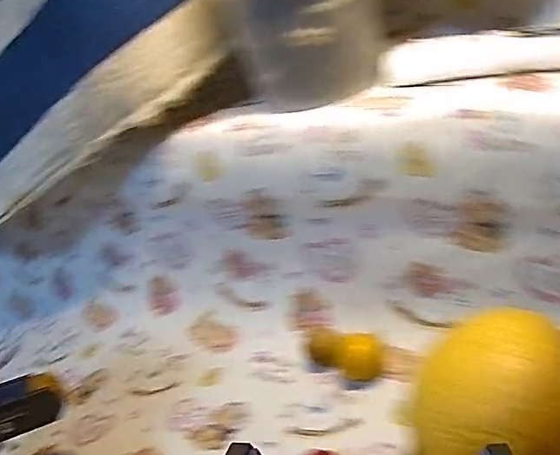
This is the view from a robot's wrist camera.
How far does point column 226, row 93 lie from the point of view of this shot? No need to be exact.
0.36 m
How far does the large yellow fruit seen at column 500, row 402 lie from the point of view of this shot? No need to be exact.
0.16 m
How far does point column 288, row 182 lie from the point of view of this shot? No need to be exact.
0.31 m
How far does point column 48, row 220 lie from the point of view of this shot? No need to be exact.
0.46 m
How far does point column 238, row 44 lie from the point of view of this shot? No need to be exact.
0.34 m
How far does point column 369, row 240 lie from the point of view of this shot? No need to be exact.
0.30 m
